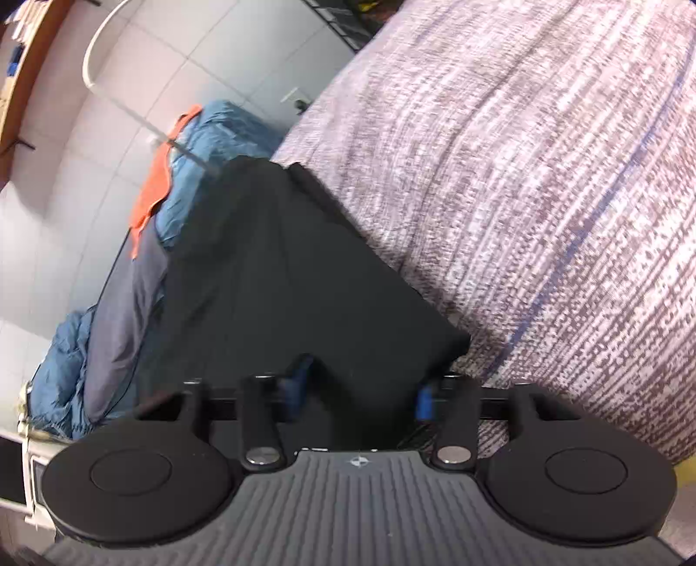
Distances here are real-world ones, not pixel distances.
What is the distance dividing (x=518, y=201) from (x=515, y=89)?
7.1 cm

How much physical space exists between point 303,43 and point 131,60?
0.63 meters

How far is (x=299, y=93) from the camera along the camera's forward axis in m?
1.05

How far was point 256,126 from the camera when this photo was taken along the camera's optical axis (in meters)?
0.86

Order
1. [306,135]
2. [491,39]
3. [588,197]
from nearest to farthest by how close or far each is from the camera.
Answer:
[588,197], [491,39], [306,135]

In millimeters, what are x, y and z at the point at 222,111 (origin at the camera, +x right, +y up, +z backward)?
(-366, 473, -752)

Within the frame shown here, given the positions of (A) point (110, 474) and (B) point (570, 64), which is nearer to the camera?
(A) point (110, 474)

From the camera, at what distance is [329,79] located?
1.03m

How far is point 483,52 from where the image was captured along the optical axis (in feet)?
0.52

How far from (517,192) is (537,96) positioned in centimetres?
6.0

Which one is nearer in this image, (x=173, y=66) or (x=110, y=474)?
(x=110, y=474)

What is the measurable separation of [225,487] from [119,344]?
1.00 m

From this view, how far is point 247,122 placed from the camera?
832 mm

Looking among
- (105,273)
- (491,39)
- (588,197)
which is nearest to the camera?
(588,197)

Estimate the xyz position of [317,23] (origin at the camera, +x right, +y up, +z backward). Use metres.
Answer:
(-0.131, 0.893, -0.850)

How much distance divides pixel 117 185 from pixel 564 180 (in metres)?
1.55

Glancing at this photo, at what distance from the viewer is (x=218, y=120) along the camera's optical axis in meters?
0.71

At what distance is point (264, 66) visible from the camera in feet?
3.08

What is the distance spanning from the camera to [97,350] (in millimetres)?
1038

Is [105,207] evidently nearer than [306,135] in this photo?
No

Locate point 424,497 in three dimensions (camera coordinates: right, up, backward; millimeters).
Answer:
(12, -36, -46)

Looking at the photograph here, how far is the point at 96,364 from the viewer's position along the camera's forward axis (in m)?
1.01

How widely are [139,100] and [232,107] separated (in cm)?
47.3
